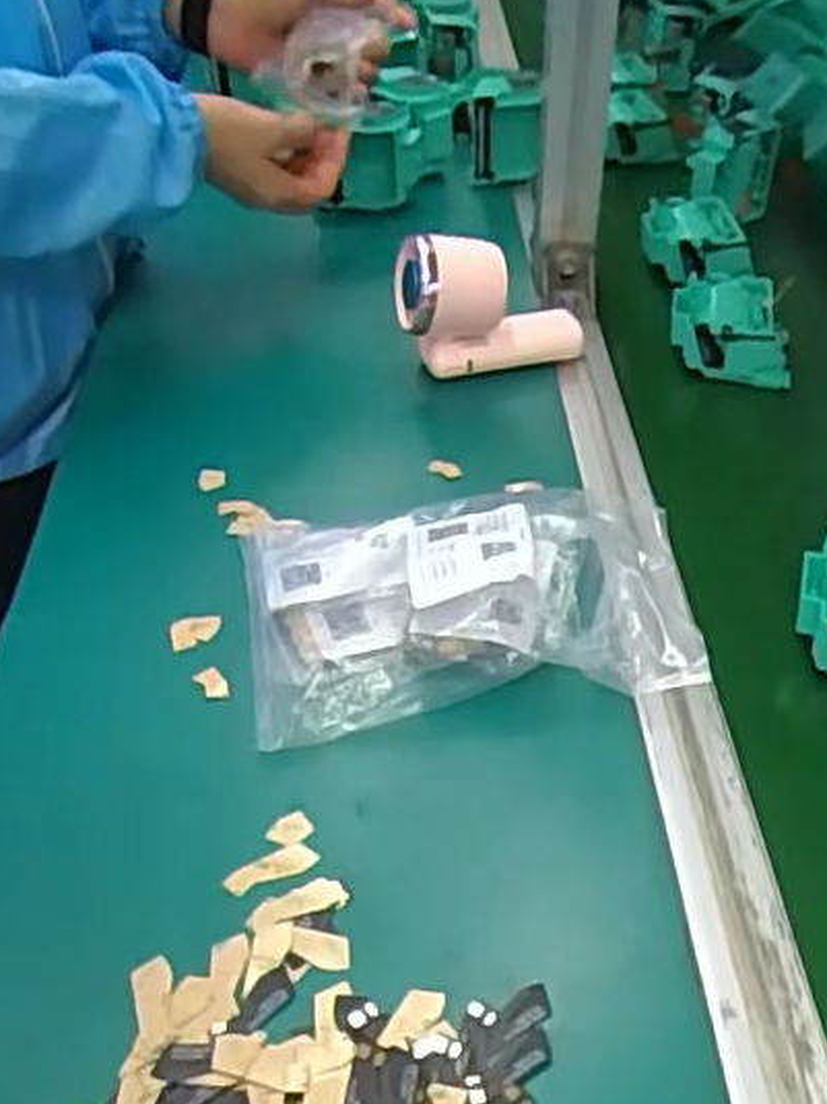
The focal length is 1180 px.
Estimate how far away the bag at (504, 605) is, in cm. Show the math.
Endpoints: (250, 649), (678, 584)
Physical span ≈ 21.0 cm
Apparent span = √((678 - 250)² + (649 - 584)²) = 433 px
Depth = focal length × physical span / apparent span = 1180 × 21.0 / 433 = 57.2 cm
